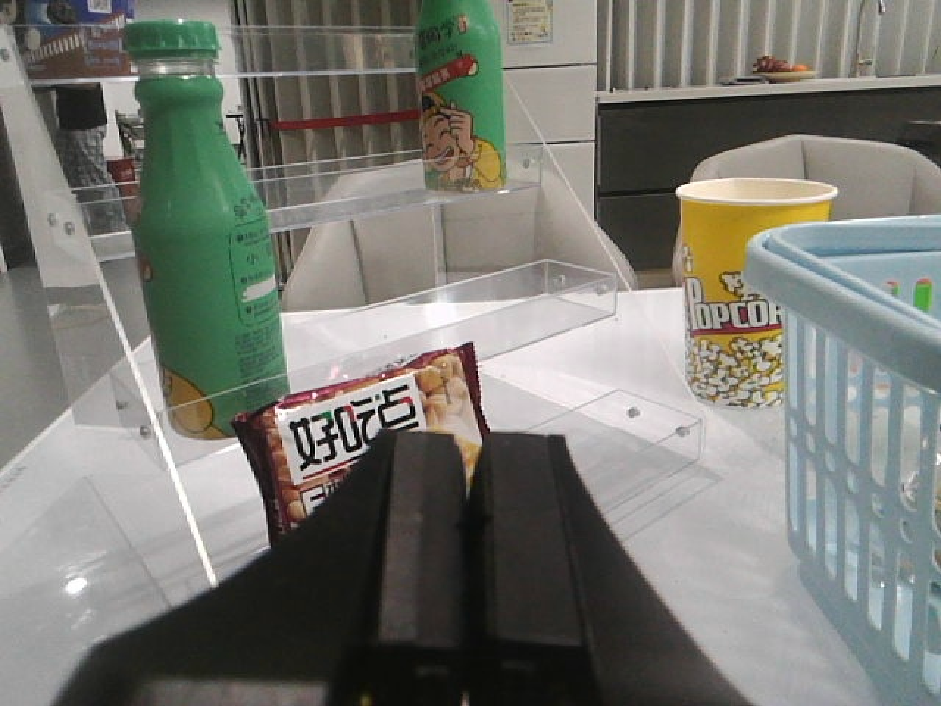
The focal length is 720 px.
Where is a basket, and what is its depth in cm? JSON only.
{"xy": [850, 283], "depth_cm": 29.2}
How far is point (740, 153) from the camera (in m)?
1.112
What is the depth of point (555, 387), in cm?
66.8
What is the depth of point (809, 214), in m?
0.537
